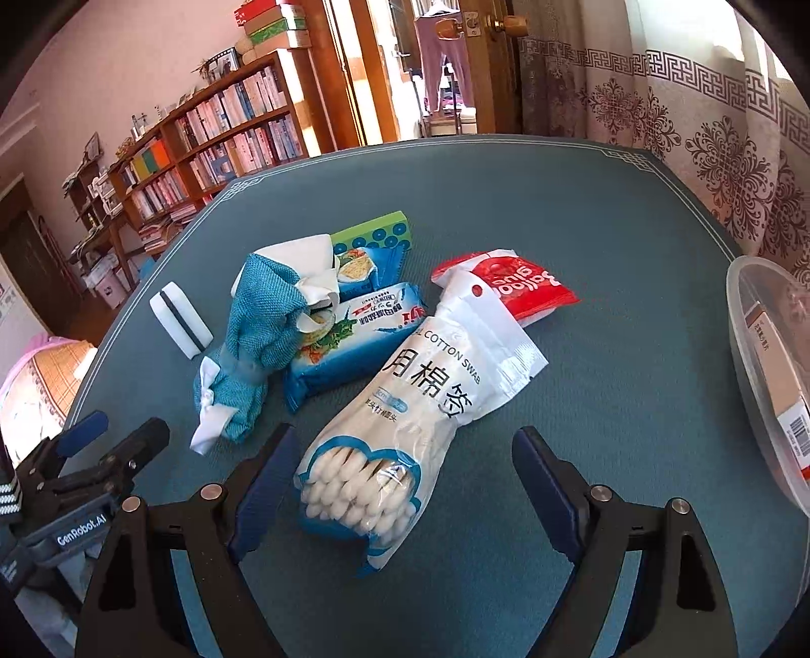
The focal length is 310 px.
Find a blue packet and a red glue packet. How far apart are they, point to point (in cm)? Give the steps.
Blue packet: at (361, 332), depth ≈ 16.4 cm
Red glue packet: at (527, 289), depth ≈ 15.9 cm
Offset across the image ≈ 9.2 cm
Depth offset = 16.4 − 15.9 = 0.5 cm
Distance = √(offset across the image² + depth offset²) = √(9.2² + 0.5²) = 9.2 cm
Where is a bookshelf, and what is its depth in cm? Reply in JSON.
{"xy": [257, 124], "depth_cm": 101.5}
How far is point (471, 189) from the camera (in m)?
0.29
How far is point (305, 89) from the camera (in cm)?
92.1
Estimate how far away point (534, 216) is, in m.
0.24
